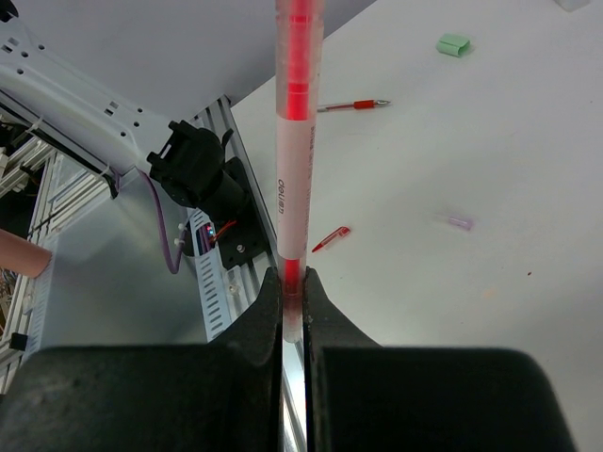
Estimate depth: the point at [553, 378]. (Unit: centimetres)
27.4
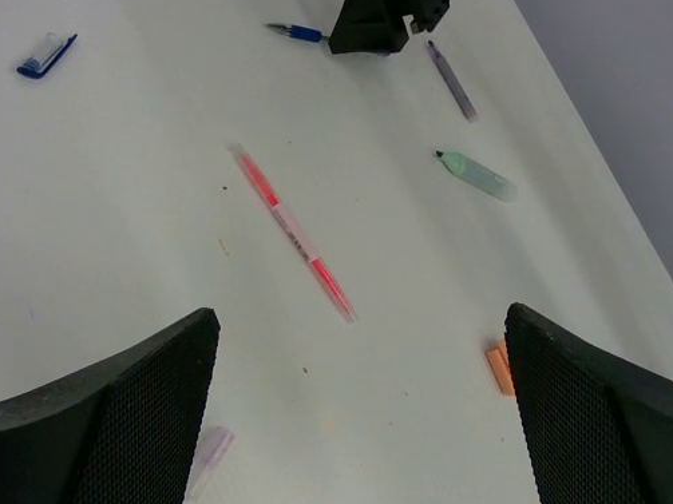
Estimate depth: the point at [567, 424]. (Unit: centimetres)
10.0
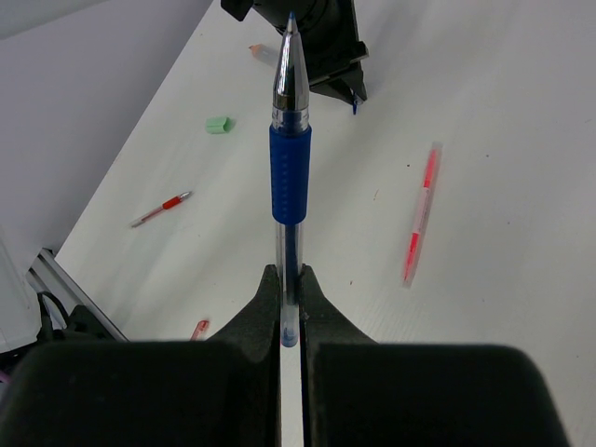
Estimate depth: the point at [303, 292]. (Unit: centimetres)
11.4
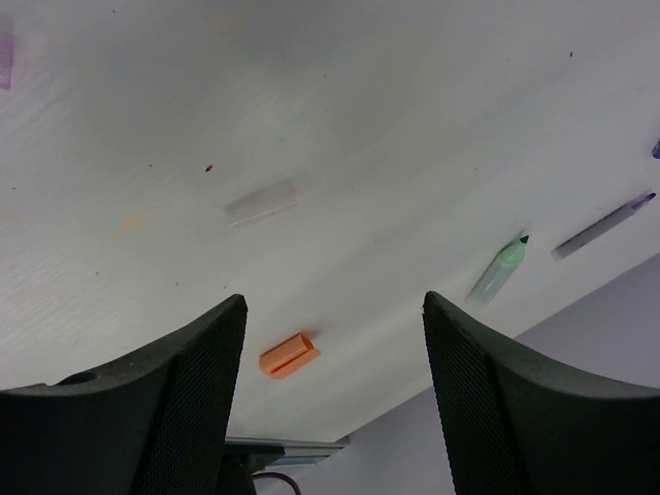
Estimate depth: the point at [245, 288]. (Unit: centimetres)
23.2
